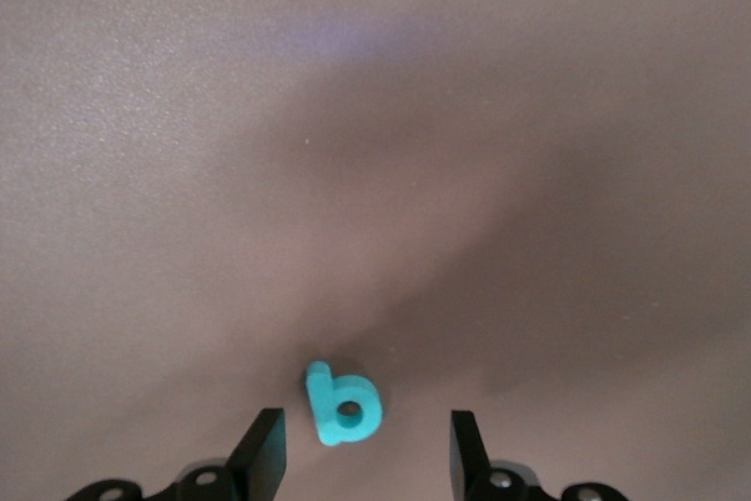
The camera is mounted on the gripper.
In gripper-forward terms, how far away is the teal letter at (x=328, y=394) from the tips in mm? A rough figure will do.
The teal letter at (x=328, y=394) lies ahead of the gripper tips, along the gripper axis, by 11 mm.
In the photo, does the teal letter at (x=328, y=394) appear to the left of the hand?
Yes.
